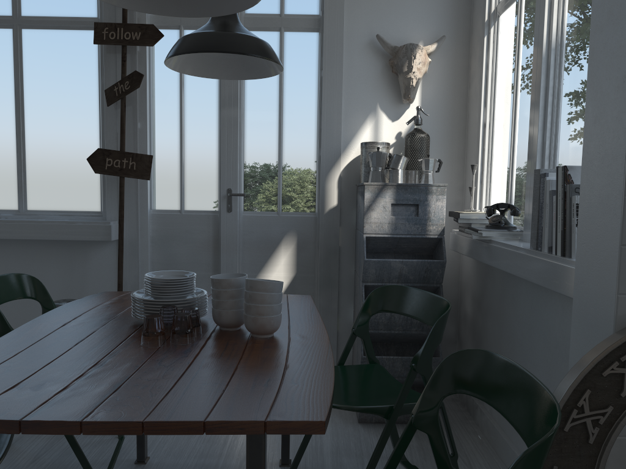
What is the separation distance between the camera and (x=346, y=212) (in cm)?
396

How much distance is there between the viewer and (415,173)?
3.59m

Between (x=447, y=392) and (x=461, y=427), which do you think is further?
(x=461, y=427)

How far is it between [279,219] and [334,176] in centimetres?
52

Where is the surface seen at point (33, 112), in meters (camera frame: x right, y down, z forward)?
(-2.04, -0.96, 3.96)

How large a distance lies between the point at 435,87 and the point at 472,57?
12.4 inches

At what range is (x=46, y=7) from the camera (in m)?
3.89

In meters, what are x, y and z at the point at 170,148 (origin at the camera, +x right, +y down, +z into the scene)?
(-1.04, -0.71, 3.98)

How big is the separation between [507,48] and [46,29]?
3180 millimetres

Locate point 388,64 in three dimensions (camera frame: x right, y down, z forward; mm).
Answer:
(538, -1283, 3862)

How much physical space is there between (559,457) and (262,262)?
2741 millimetres

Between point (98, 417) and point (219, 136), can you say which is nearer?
point (98, 417)

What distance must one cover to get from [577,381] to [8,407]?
1.51 metres

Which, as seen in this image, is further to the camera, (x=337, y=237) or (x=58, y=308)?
(x=337, y=237)

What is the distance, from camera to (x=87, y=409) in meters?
1.28

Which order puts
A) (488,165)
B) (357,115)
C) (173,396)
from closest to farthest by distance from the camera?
1. (173,396)
2. (488,165)
3. (357,115)

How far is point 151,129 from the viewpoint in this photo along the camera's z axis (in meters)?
3.97

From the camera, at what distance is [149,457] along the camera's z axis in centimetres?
293

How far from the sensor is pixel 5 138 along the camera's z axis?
3972mm

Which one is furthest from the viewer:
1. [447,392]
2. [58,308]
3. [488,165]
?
[488,165]

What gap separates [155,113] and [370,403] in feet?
8.95

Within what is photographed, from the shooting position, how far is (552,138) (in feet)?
8.52

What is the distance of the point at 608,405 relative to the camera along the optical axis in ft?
5.16
